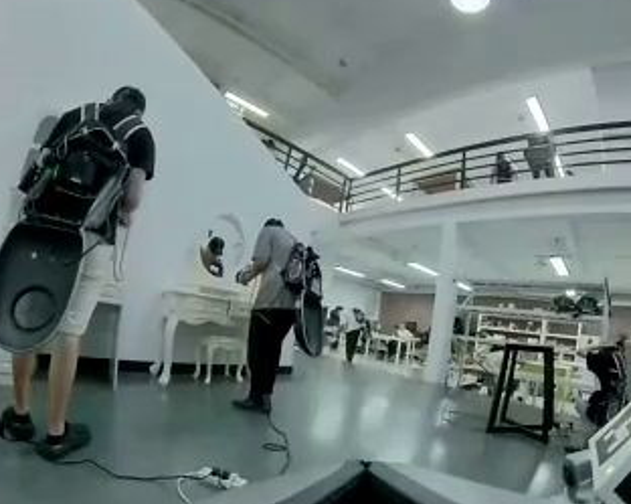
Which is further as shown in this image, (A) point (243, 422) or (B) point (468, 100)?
(B) point (468, 100)

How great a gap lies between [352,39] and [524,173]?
3.782m

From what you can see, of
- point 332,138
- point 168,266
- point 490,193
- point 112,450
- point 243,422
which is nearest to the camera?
point 112,450

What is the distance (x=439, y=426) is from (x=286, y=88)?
7124 millimetres

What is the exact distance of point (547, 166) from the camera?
346.7cm

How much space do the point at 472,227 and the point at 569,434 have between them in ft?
9.790

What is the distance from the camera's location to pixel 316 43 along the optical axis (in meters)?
5.457

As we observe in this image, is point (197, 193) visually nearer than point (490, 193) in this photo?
Yes

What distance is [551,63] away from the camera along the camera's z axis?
352.7 cm

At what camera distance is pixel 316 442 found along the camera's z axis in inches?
56.77

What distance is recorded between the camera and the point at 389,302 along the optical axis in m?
8.006

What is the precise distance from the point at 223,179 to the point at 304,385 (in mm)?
2122

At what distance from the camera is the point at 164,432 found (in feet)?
4.243

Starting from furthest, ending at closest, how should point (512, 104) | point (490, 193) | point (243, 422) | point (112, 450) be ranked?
1. point (512, 104)
2. point (490, 193)
3. point (243, 422)
4. point (112, 450)

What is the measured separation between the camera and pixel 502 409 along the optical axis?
2037 mm

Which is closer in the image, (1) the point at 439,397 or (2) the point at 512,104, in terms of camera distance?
(1) the point at 439,397

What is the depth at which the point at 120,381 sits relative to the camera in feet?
6.336

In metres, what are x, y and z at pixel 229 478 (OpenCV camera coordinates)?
(-0.347, 0.814, 0.927)

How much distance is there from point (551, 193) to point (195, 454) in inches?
160.46

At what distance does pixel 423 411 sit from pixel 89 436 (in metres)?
2.347

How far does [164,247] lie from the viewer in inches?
98.52

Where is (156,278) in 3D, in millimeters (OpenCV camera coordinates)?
(-1314, 179, 2443)

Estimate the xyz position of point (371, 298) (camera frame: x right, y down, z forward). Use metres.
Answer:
(1.457, 1.204, 7.899)
